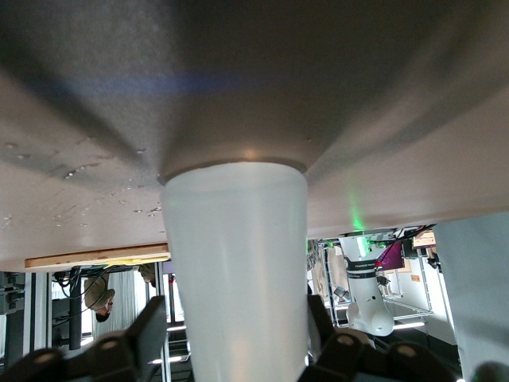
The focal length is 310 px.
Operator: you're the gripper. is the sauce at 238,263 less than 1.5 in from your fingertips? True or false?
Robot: false
